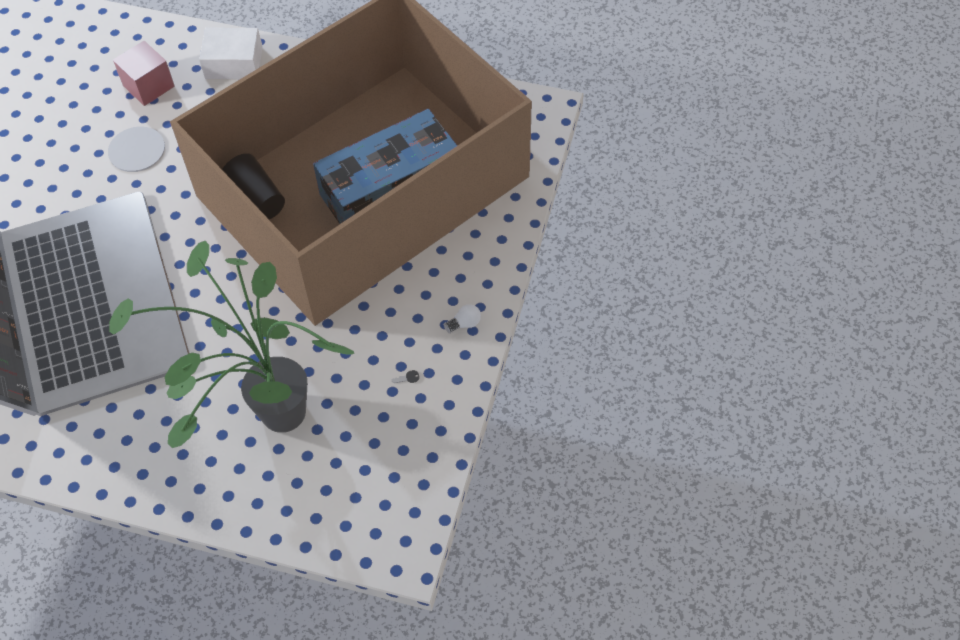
Does the gap between the lens and the bulb at (464,318) exceed 0.87 metres?

yep

How far into the scene is the point at (252,197), counting from the camera, in meters?

1.76 metres

Is the point at (627,565) nearer the camera than the box at (379,163), or is it the reverse?

the box at (379,163)

How much more depth does the laptop at (77,303) have than the point at (266,394), in meters?

0.25 metres

